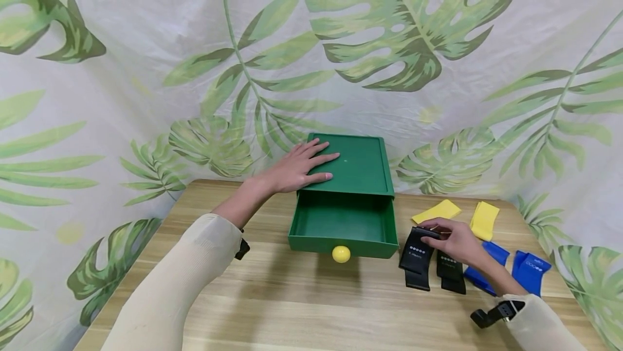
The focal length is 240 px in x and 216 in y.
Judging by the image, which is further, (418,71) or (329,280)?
(329,280)

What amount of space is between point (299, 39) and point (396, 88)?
0.210 m

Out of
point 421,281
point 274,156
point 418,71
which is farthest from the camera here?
point 274,156

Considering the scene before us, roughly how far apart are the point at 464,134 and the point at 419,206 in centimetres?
24.6

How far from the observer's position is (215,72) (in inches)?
17.18

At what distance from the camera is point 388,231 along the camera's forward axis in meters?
0.463

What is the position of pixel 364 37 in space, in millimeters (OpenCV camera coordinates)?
(73, -265, 407)

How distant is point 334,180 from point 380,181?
0.093m

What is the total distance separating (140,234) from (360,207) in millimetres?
585

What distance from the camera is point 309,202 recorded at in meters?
0.511

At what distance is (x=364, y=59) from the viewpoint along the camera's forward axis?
438 millimetres

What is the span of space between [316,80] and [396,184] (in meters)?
0.412

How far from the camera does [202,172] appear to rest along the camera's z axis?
74.0cm

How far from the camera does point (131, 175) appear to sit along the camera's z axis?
564 millimetres

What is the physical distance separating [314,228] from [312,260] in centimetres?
16.4

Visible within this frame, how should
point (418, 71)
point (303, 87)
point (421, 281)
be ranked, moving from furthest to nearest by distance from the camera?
point (421, 281), point (303, 87), point (418, 71)

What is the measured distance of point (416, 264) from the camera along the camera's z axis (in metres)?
0.556

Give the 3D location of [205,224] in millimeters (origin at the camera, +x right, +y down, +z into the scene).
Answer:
(-170, 78, 345)

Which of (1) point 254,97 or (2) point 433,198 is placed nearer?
(1) point 254,97

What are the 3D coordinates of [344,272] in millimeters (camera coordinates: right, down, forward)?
(51, 250, 550)

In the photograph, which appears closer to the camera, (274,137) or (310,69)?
(310,69)

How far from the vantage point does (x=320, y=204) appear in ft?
1.673

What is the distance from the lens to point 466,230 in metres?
0.481
